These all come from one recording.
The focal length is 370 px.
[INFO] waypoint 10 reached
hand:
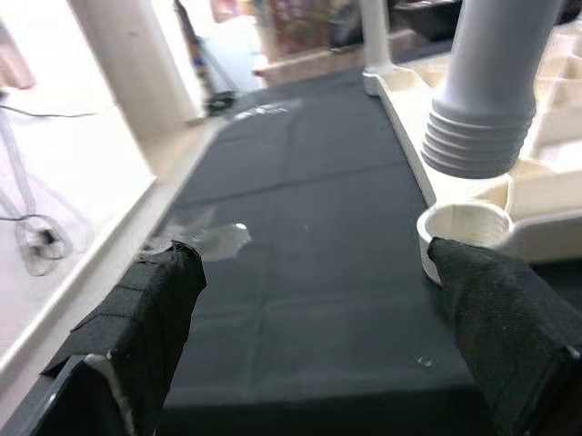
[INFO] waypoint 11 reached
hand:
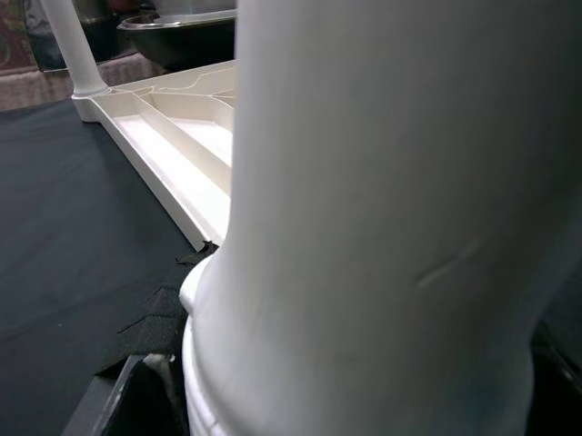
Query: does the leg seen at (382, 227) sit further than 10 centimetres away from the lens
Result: no
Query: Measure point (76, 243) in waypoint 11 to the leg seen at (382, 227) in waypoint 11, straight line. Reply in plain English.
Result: About 28.2 centimetres.
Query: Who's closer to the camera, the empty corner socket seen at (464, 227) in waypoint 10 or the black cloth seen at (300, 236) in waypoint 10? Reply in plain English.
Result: The empty corner socket is nearer the lens.
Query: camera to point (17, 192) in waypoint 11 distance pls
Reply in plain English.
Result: Depth: 35.6 centimetres.
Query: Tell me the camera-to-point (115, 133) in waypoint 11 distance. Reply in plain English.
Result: It's about 41.9 centimetres away.
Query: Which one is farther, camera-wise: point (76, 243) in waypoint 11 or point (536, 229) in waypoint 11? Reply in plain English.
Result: Point (76, 243) in waypoint 11 lies farther out.
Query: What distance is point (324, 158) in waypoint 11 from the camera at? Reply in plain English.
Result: The camera is 6.8 centimetres from point (324, 158) in waypoint 11.
